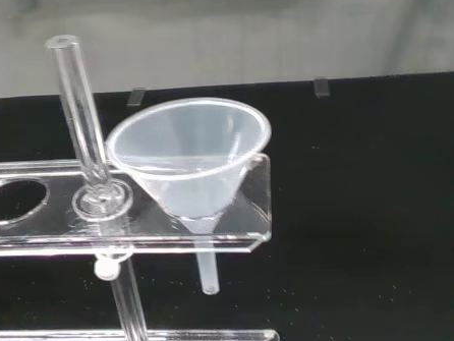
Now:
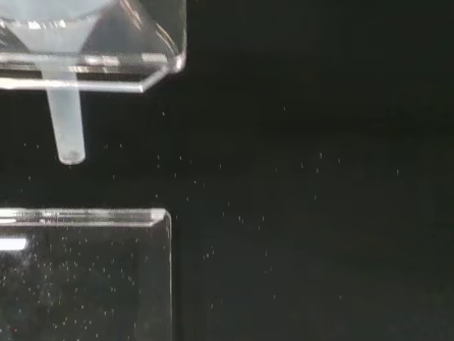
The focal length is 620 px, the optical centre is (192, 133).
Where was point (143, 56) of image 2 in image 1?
[247, 234]
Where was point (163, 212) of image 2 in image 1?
[273, 332]
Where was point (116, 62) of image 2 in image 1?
[234, 237]
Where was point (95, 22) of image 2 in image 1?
[221, 215]
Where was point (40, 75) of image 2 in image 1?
[193, 245]
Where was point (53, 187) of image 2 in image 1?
[193, 314]
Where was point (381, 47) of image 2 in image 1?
[442, 195]
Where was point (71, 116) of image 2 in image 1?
[210, 265]
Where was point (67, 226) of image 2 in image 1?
out of view
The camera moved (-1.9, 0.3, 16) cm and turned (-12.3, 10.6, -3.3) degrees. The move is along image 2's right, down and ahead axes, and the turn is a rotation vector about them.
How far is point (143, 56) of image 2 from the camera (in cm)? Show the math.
Match in image 1: (247, 234)
Lens distortion: small
Corrected for the turn = (247, 234) rotated by (12.3, -10.6, 3.3) degrees = (130, 99)
Parallax in y = 99 − 56 = 43 px
Pixels from centre = 99 − 133 = -34 px
Depth = (focal length × move down − pixels from centre × move ahead) / parallax = (620 × 0.3 − (-34) × 16) / 43 = (186 − (-544)) / 43 = 730 / 43 = 17.0 cm
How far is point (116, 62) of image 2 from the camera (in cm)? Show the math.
Match in image 1: (234, 237)
Lens distortion: small
Corrected for the turn = (234, 237) rotated by (12.3, -10.6, 3.3) degrees = (117, 102)
Parallax in y = 102 − 62 = 40 px
Pixels from centre = 102 − 133 = -31 px
Depth = (focal length × move down − pixels from centre × move ahead) / parallax = (620 × 0.3 − (-31) × 16) / 40 = (186 − (-496)) / 40 = 682 / 40 = 17.1 cm
